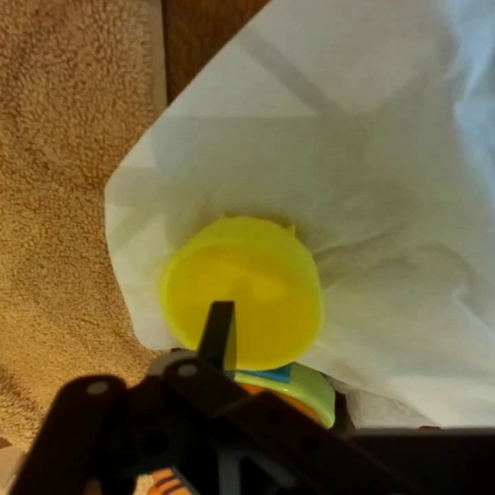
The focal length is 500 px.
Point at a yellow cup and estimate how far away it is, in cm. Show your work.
Position in the image: (247, 296)
Opposite edges: (169, 259), (322, 324)
Size in the image = √((322 - 169)² + (324 - 259)²) = 166 px
Real size ≈ 6.0 cm
Distance from the camera = focal length · real size / size in the image = 500 · 6.0 / 166 = 18.1 cm
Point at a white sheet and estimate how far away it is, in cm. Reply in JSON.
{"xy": [371, 172], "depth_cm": 17.0}
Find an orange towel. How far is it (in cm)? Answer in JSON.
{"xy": [7, 172], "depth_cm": 20.0}
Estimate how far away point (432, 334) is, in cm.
18.2
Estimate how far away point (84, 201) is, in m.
0.202
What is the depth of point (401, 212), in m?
0.177
